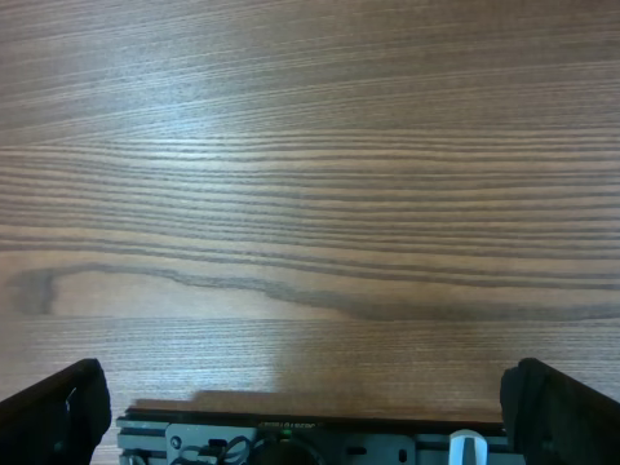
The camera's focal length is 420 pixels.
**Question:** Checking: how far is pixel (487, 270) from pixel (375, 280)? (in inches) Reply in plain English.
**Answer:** Going straight from pixel (487, 270) to pixel (375, 280) covers 3.3 in.

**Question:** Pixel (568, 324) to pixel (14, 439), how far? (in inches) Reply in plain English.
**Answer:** Measured in 3D, the distance from pixel (568, 324) to pixel (14, 439) is 13.6 in.

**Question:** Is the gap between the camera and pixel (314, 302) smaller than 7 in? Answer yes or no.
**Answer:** no

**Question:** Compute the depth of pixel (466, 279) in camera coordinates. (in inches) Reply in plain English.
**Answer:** From where the picture was taken, pixel (466, 279) is about 12.5 in away.

